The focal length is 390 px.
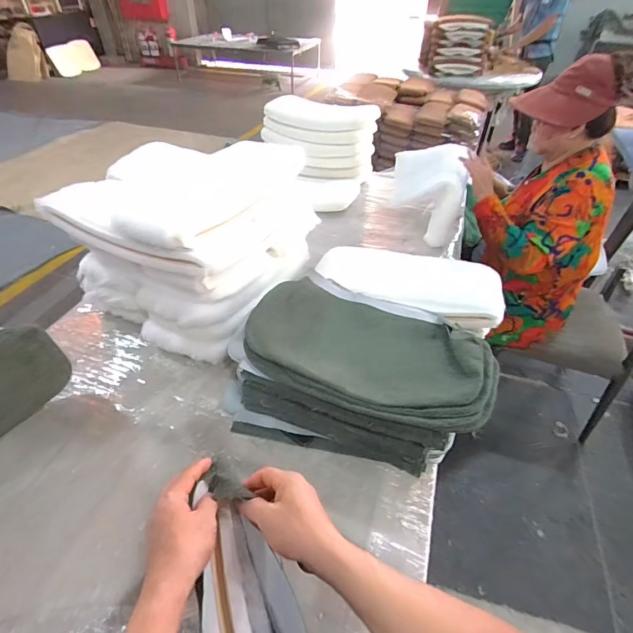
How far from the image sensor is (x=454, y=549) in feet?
4.419

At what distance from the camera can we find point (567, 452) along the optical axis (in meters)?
1.586

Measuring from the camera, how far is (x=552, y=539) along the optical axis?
1.344 meters

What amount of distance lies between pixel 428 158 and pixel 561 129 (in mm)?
385

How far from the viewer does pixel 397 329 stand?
0.829m

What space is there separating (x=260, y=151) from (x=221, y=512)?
2.749ft

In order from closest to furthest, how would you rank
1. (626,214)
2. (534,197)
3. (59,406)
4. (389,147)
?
(59,406), (534,197), (626,214), (389,147)

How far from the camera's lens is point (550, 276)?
1.299 metres

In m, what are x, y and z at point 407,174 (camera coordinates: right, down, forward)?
(0.314, -0.491, 1.365)

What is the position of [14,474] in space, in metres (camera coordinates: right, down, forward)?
(-0.569, 0.297, 0.742)

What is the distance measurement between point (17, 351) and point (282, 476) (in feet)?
1.868

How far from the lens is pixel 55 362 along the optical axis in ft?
2.635

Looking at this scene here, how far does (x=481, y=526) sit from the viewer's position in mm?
1398

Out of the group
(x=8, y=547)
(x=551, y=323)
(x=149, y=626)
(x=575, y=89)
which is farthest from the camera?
(x=551, y=323)

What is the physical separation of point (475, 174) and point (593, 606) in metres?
1.369

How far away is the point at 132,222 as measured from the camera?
2.381ft

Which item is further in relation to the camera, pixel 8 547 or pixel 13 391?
pixel 13 391

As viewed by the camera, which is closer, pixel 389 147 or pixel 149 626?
pixel 149 626

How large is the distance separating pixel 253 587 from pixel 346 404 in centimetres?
32.7

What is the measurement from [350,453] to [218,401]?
0.996 ft

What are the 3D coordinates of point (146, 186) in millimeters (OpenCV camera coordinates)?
(-406, -310, 941)

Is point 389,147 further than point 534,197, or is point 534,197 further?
point 389,147

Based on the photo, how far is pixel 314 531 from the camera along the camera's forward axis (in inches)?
16.27
